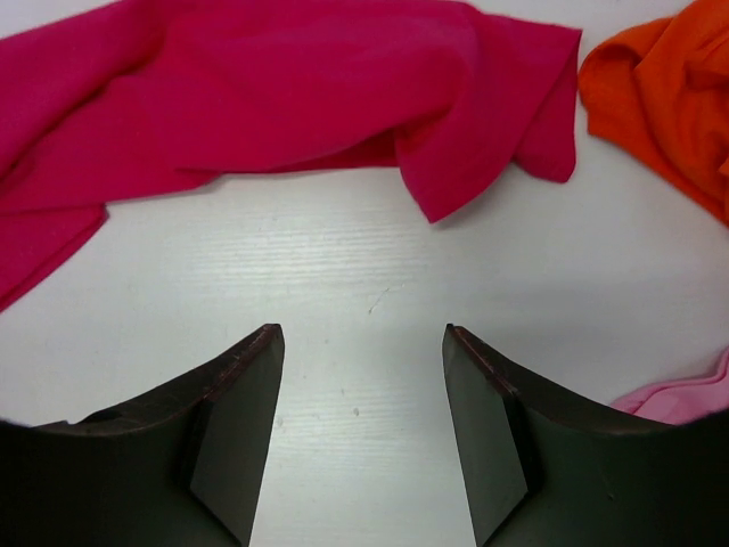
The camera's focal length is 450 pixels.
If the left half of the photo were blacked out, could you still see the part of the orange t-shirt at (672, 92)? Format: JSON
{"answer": "yes"}
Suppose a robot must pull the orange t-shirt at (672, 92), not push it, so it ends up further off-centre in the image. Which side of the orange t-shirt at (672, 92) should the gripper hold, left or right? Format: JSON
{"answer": "right"}
